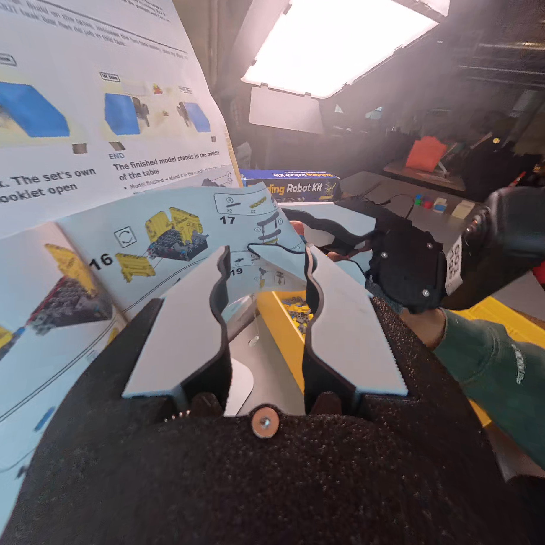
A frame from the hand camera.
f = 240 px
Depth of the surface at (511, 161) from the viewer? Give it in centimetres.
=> Maybe 311.3 centimetres.
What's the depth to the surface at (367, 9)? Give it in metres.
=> It's roughly 0.292 metres from the lens.
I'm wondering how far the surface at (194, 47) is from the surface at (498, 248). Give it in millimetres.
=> I'd say 2602 millimetres.
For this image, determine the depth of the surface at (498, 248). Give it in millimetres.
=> About 123 millimetres from the camera.
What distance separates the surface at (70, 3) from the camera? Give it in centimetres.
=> Roughly 14.4 centimetres from the viewpoint.
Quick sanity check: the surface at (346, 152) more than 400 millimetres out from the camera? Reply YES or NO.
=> YES
